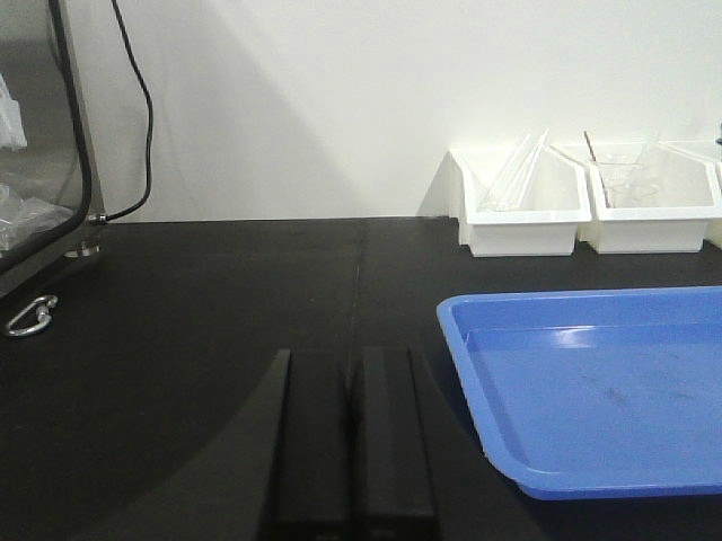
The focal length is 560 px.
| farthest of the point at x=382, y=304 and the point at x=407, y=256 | the point at x=407, y=256 |
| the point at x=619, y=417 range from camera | 41.1cm |
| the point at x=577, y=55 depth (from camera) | 84.5cm |
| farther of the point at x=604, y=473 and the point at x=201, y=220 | the point at x=201, y=220 |
